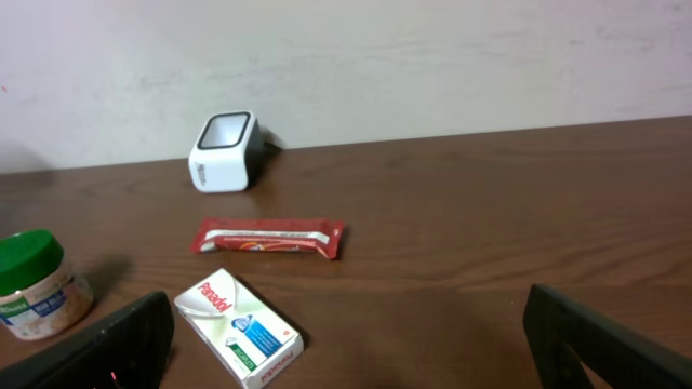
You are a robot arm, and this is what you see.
Input: If the goal is to get the green lid nearer the photo's vertical midline, should I tap its left or right side?
[1] right
[2] left
Output: [2]
Input: In a sideways sweep starting at the far left edge of the camera view, does the gripper line up with the green lid after or before its current spot?
[1] after
[2] before
Output: [2]
